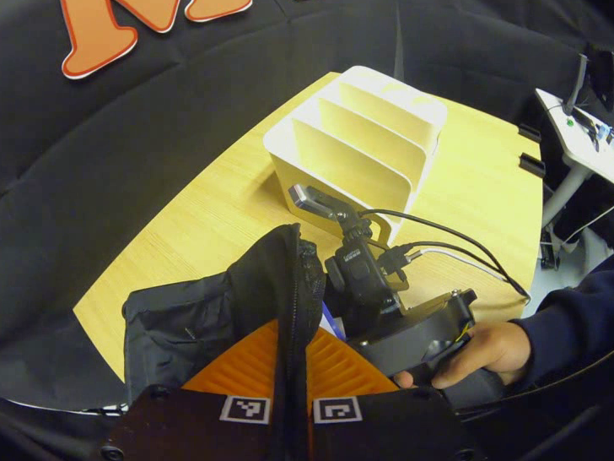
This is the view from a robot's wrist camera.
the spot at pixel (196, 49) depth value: 35 cm
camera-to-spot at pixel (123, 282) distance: 49 cm
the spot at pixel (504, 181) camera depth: 53 cm
